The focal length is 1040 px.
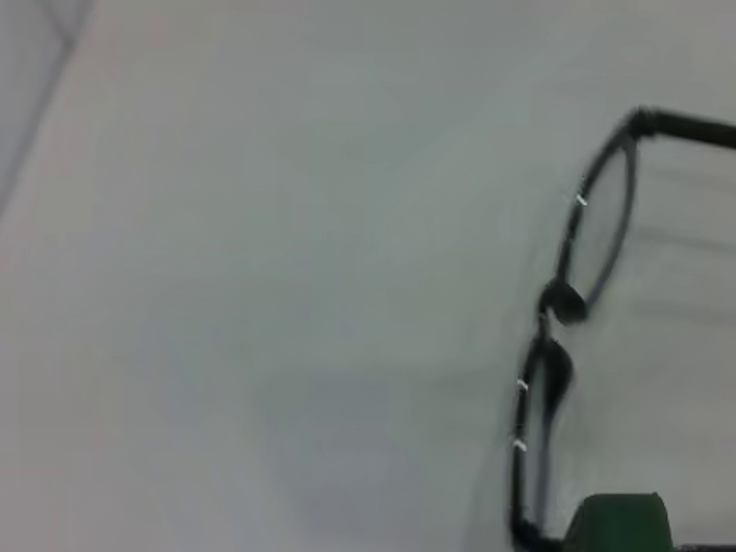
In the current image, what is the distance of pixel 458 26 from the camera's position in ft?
1.54

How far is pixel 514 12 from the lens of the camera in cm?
46.4

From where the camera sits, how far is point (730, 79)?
1.375 feet

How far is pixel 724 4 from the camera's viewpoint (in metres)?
0.44

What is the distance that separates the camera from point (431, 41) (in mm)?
468

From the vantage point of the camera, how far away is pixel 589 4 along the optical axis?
45.7 centimetres

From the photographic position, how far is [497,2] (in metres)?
0.47
